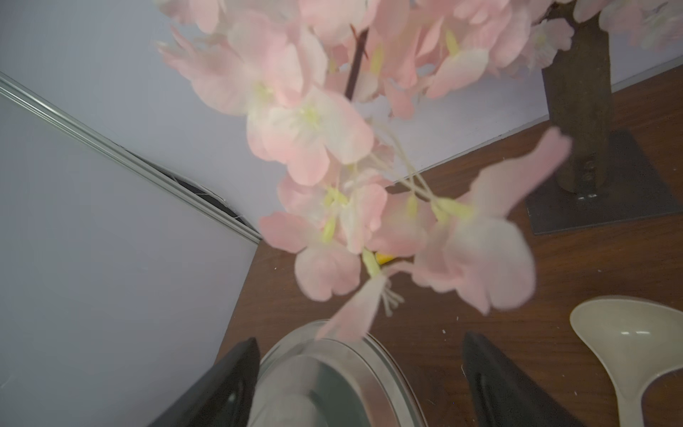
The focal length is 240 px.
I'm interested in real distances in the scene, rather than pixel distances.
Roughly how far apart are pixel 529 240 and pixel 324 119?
0.387 meters

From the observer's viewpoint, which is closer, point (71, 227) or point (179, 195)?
point (71, 227)

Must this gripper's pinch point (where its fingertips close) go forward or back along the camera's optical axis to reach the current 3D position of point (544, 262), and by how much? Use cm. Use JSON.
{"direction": "forward", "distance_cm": 22.9}

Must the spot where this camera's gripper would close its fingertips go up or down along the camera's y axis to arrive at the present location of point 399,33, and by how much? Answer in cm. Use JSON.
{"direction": "up", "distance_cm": 11.3}

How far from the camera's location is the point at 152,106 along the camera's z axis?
1.910 feet

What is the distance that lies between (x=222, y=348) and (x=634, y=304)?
0.876 metres

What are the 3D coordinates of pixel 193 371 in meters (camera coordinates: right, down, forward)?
(-0.451, 0.417, 0.680)

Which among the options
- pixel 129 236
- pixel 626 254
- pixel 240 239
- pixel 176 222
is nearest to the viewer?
pixel 626 254

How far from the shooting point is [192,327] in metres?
0.711

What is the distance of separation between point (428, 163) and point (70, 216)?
88.6 centimetres

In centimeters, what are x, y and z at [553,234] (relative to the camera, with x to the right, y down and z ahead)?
(28.3, 2.5, 33.4)

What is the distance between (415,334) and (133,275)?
29.35 inches

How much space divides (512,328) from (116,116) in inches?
37.72

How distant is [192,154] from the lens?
2.272ft

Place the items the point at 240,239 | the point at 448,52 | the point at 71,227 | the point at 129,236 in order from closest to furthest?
the point at 448,52 → the point at 71,227 → the point at 129,236 → the point at 240,239

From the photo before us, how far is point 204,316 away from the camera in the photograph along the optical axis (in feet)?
2.436

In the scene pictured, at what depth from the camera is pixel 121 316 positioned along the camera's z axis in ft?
1.995

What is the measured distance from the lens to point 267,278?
75.7 cm

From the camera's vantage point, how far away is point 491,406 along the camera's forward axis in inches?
3.08

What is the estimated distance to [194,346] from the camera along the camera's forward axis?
70.0cm

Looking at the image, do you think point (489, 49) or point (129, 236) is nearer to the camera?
point (489, 49)

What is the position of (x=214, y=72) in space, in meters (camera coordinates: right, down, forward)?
(-0.049, -0.047, 0.085)

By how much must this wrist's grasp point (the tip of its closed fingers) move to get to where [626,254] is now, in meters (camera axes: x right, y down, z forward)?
(0.322, -0.007, 0.183)

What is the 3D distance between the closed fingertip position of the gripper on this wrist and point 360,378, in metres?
0.139

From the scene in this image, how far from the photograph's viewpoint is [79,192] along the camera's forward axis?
0.614 metres

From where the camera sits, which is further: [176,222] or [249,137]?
[176,222]

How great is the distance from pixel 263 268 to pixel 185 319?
0.814 feet
